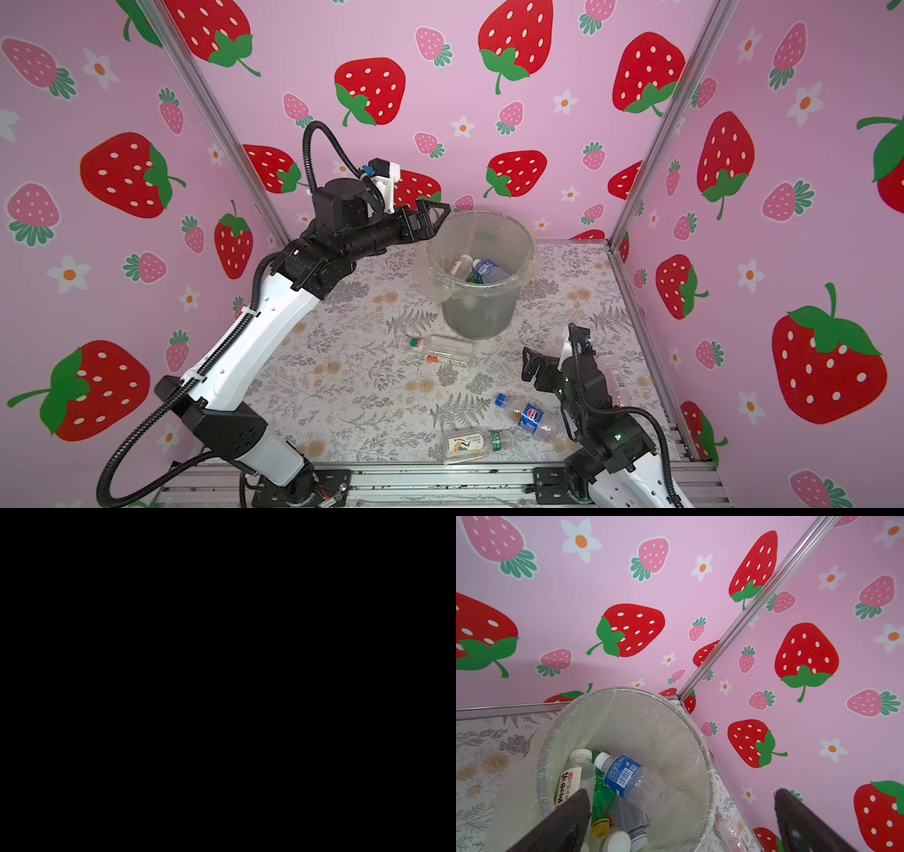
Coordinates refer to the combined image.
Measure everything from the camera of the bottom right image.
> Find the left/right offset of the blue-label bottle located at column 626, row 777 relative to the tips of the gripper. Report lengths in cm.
For the blue-label bottle located at column 626, row 777: 9.9 centimeters left.
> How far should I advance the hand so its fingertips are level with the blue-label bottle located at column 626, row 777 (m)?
0.159 meters forward.
